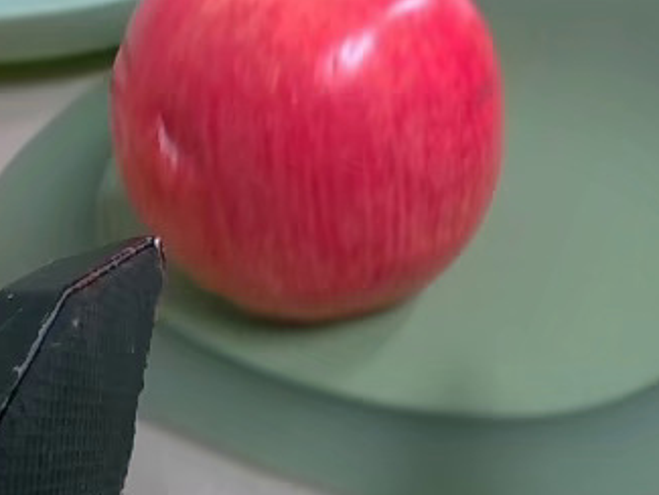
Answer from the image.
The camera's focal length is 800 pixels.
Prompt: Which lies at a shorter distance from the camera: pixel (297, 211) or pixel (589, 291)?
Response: Pixel (297, 211).

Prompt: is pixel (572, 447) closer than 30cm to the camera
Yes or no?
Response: Yes.

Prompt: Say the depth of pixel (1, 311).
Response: Approx. 7.7cm.

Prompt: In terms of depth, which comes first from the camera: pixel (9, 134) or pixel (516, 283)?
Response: Pixel (516, 283).

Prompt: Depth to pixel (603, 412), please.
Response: Approx. 15.0cm.

